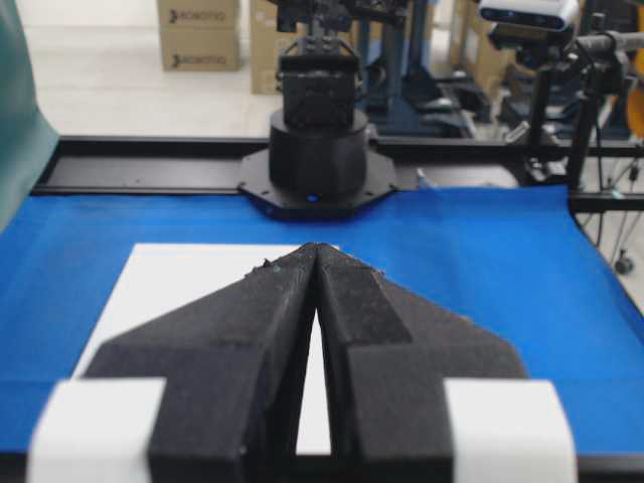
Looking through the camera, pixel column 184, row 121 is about 344.5cm away.
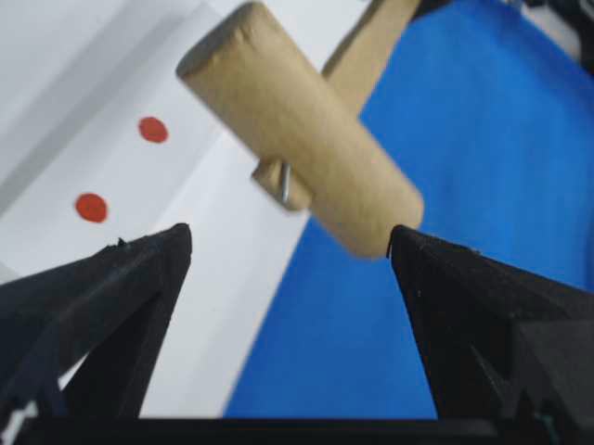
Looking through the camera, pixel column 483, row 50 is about 61.4cm away.
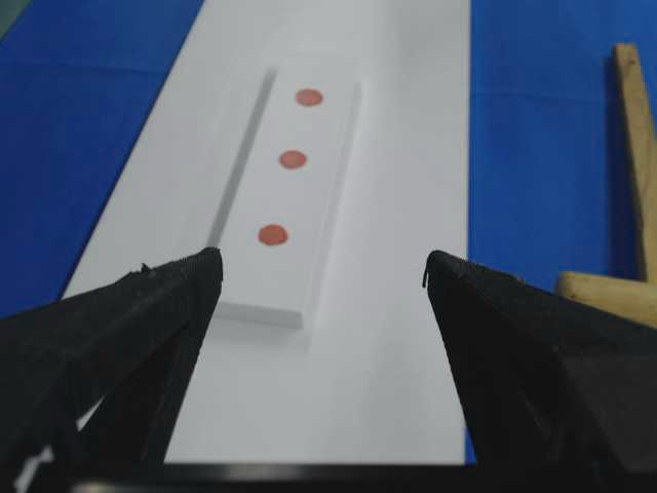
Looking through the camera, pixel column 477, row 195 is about 41.6cm away.
